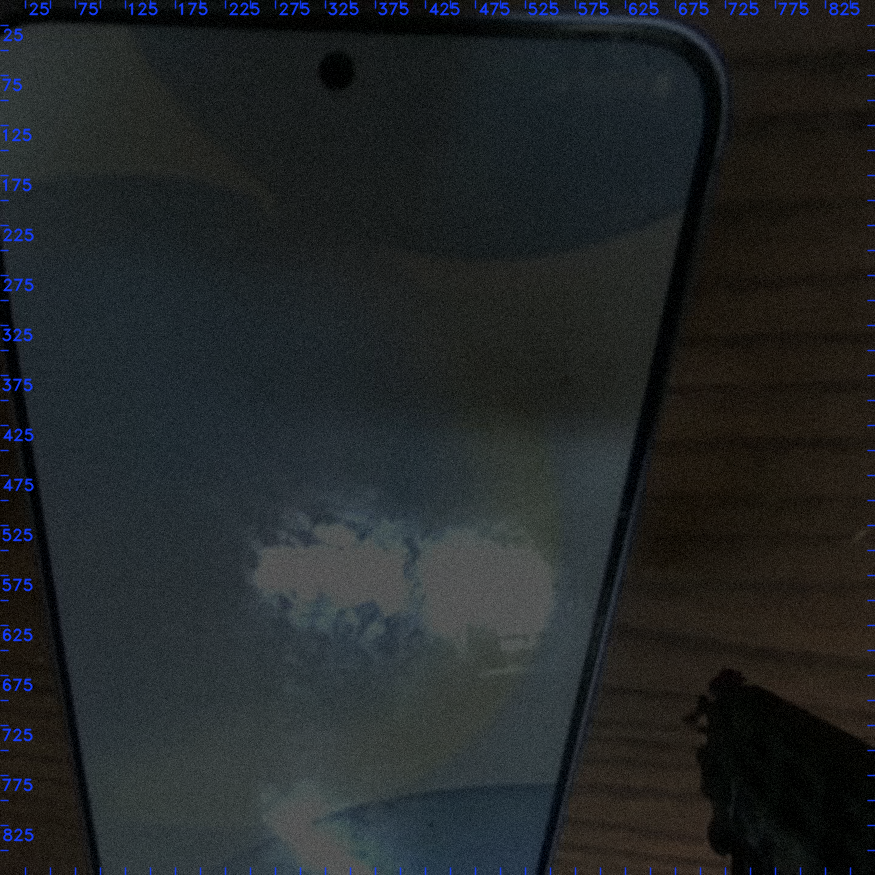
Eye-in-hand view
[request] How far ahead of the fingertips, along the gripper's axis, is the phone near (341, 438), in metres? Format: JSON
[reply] {"value_m": 0.013}
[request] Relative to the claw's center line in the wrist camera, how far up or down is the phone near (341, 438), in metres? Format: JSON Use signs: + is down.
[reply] {"down_m": -0.031}
